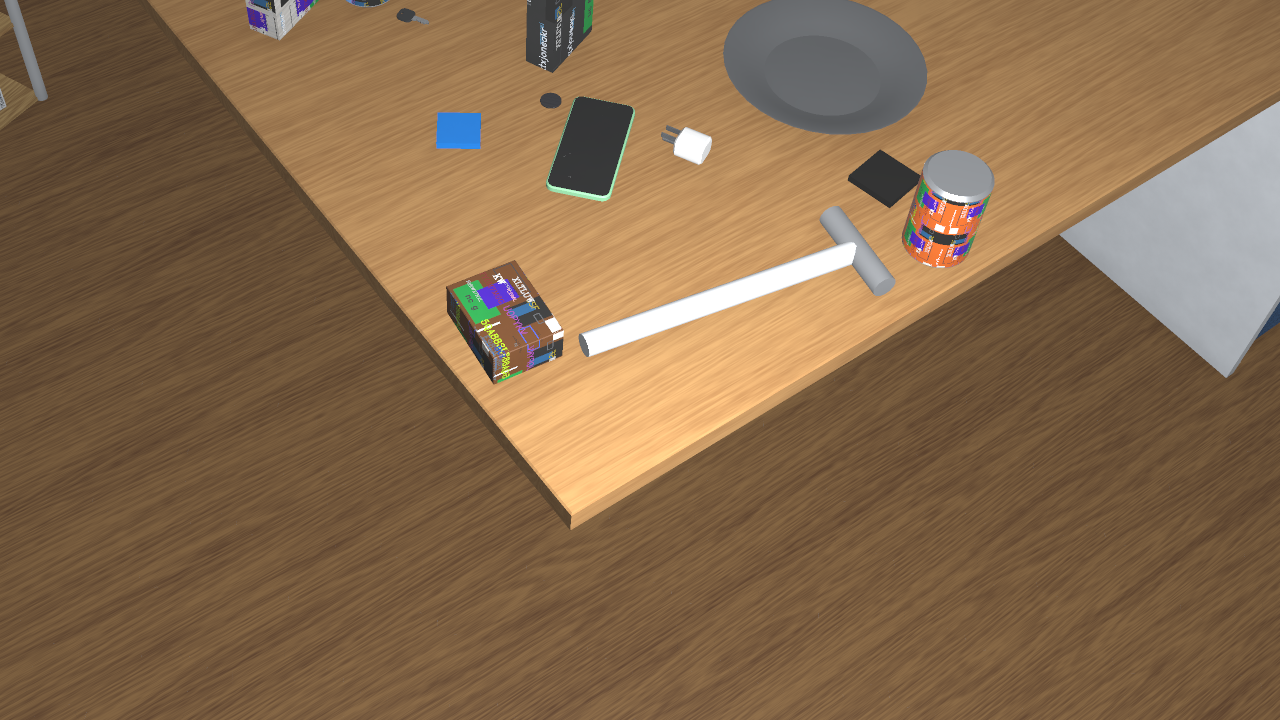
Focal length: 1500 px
So is the key at <410, 16> further from the camera than 79 centimetres, would you say? True or false?
True
What depth does the camera see the coin at <550, 100> at? Say it as you would aloud.
One hundred seventy-one centimetres
Need the closer of the spot at pixel <950, 305> and the tile at <884, 178> to the camera.
The tile at <884, 178>
